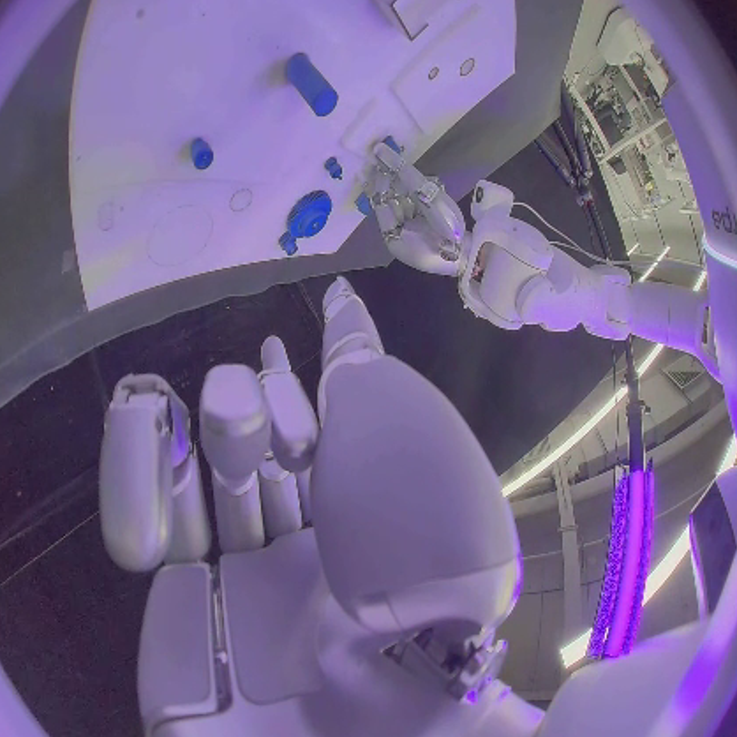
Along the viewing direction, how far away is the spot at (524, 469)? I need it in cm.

197.7 cm

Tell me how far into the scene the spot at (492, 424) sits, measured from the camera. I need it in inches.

42.4 in

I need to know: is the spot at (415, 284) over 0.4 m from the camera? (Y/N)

Y

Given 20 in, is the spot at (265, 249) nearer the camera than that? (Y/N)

Y

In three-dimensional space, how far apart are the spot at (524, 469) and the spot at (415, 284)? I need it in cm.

198.1 cm

